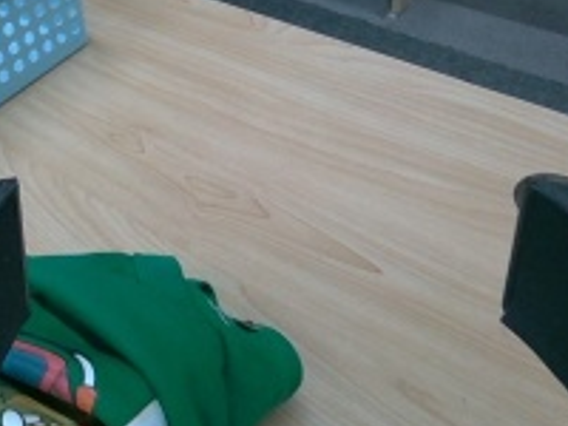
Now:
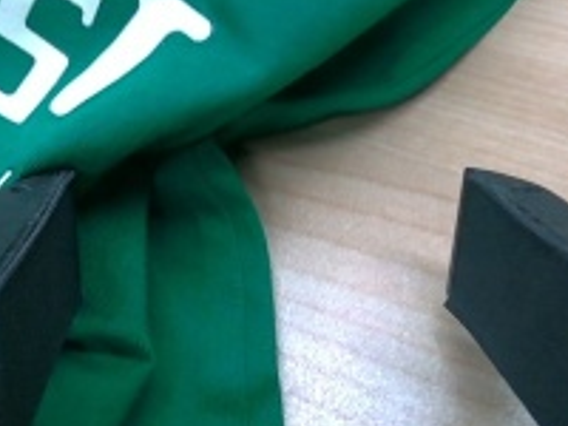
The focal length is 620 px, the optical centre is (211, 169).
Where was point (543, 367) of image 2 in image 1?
on the gripper
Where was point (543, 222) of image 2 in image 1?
on the gripper
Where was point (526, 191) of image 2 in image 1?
on the gripper
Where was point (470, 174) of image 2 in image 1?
on the gripper
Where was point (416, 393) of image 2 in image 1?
out of view
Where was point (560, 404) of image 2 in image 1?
on the gripper
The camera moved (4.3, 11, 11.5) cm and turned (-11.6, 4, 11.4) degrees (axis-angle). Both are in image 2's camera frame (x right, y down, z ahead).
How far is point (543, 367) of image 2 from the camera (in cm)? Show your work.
Same point in image 1: it moves with the camera, so can't triangulate
Depth by eye ≈ 7.2 cm
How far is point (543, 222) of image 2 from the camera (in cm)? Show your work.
Same point in image 1: it moves with the camera, so can't triangulate
Depth by eye ≈ 7.5 cm
